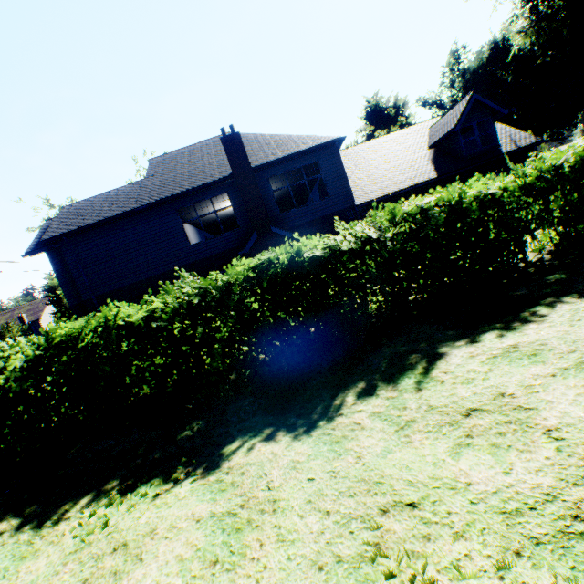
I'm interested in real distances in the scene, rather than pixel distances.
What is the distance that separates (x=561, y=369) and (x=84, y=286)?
18.3 meters

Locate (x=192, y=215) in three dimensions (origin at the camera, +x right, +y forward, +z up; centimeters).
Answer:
(-646, 1905, 497)

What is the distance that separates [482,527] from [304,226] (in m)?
14.4

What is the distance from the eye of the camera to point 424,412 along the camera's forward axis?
3.48 meters

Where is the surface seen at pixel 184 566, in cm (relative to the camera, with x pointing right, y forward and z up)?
(-94, 255, -240)

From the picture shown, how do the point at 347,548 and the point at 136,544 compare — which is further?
the point at 136,544

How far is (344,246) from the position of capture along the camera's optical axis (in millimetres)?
5453

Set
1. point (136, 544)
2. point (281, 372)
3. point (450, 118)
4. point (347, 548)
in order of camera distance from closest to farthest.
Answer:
point (347, 548), point (136, 544), point (281, 372), point (450, 118)

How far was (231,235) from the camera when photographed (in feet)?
50.4

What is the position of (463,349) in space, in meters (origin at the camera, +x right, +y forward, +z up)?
(2.43, 4.15, -0.82)

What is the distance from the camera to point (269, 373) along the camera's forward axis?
6.23 metres

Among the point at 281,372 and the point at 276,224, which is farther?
the point at 276,224

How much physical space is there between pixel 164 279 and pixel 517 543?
15.9 metres

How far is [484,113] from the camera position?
51.4 feet

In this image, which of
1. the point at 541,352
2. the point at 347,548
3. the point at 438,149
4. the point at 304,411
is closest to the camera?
the point at 347,548

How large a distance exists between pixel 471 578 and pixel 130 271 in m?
16.7

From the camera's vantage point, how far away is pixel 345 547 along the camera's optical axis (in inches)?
91.7

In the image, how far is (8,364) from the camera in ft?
18.3

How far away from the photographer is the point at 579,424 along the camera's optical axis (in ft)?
8.11

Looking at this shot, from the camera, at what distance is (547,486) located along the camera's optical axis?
2166mm

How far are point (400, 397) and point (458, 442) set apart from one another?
3.43 feet

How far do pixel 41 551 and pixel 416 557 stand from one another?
4354 millimetres

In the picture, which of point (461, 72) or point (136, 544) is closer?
point (136, 544)
